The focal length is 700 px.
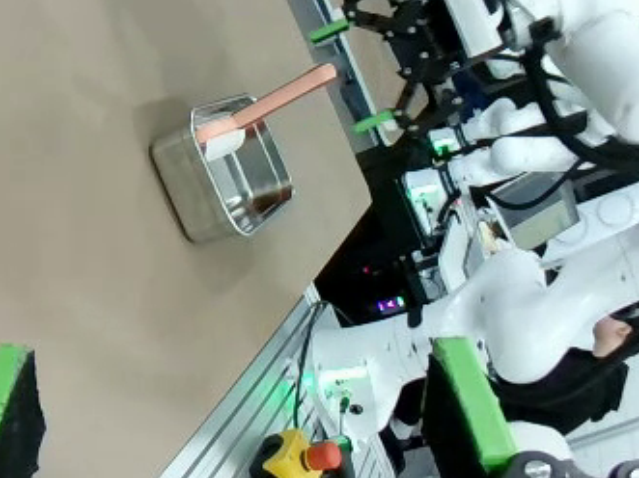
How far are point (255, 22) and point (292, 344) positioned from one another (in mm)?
508

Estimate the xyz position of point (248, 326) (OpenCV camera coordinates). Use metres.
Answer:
(-0.069, 0.087, 0.688)

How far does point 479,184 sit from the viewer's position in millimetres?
2289

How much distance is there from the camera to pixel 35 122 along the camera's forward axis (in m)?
0.485

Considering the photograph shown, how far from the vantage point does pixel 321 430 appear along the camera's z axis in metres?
1.111

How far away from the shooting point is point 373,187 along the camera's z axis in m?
2.151

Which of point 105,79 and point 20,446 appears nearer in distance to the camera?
point 20,446

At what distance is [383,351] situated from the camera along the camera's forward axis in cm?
111.5

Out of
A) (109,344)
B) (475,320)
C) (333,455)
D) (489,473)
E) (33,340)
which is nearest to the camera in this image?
(489,473)

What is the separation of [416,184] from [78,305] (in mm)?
1853

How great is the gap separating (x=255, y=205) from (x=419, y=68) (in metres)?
0.244

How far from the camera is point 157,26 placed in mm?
711

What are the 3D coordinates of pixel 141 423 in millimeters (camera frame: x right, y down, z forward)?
(-128, 139, 497)

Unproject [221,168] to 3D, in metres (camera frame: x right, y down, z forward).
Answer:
(-0.103, -0.074, 0.728)

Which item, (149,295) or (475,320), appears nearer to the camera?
(149,295)

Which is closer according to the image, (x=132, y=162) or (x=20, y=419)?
(x=20, y=419)

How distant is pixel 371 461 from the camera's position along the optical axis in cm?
127.2

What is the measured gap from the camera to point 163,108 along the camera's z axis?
2.194ft

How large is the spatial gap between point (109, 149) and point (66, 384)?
216 mm

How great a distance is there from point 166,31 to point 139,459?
461 millimetres

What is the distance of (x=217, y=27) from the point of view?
0.855m

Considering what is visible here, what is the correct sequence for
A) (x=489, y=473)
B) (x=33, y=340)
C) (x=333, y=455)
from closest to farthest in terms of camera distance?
(x=489, y=473), (x=33, y=340), (x=333, y=455)

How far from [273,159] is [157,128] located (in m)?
0.160
